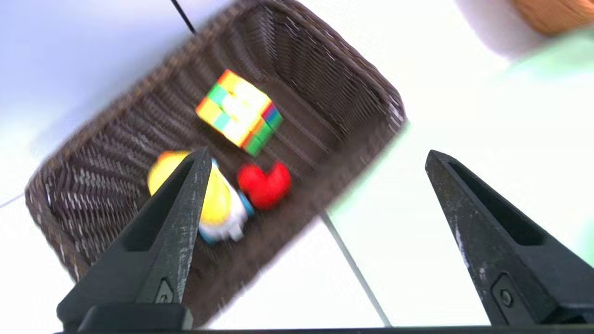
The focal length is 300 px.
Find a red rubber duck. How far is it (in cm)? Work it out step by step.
Pixel: (264, 185)
Opposite edges: (264, 171), (266, 209)
Span in the image = sqrt((266 - 264)^2 + (209 - 171)^2) = 38 px
Actual span ≈ 4.1 cm
Distance = focal length * actual span / span in the image = 300 * 4.1 / 38 = 32.4 cm
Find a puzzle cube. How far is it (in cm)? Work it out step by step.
Pixel: (239, 111)
Opposite edges: (211, 90), (270, 135)
Span in the image = sqrt((270 - 211)^2 + (135 - 90)^2) = 74 px
Actual span ≈ 8.1 cm
Distance = focal length * actual span / span in the image = 300 * 8.1 / 74 = 32.8 cm
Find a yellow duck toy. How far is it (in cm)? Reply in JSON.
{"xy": [218, 200], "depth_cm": 27.6}
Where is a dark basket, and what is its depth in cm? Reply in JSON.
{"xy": [325, 83], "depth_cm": 31.2}
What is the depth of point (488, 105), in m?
0.339
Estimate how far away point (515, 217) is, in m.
0.085
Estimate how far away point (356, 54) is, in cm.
25.9
